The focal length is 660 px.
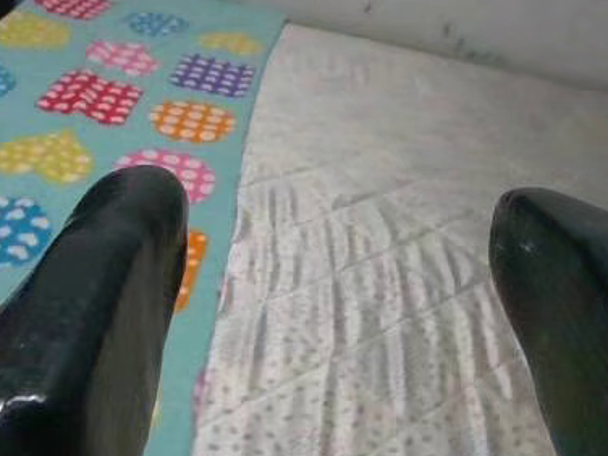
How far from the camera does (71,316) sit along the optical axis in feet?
0.211

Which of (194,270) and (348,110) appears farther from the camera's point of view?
(348,110)

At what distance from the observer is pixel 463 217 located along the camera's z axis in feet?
2.919

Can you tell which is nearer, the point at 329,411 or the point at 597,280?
the point at 597,280

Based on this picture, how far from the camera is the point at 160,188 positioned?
0.093 meters

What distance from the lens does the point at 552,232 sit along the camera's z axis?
0.278 ft

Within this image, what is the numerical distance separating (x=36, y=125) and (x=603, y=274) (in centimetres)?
89.1

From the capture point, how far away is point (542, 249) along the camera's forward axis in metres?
0.087

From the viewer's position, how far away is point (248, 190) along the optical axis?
84.1cm

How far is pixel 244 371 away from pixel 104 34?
0.755m

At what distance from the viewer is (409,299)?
28.71 inches

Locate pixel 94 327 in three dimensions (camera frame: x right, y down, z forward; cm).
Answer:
(-2.0, 0.9, 6.4)

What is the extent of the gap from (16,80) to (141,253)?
979 millimetres

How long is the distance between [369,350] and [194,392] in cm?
17.9

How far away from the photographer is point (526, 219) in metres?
0.094

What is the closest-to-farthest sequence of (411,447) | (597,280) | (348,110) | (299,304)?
(597,280)
(411,447)
(299,304)
(348,110)

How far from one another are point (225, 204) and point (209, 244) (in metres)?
0.082

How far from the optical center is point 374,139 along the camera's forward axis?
1029 mm

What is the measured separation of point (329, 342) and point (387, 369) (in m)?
0.061

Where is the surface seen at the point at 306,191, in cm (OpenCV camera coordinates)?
(0.3, -4.9, 86.6)

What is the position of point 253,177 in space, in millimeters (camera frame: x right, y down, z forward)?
(-68, -69, 869)

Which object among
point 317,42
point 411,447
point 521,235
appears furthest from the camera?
point 317,42

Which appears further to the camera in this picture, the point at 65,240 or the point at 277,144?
the point at 277,144
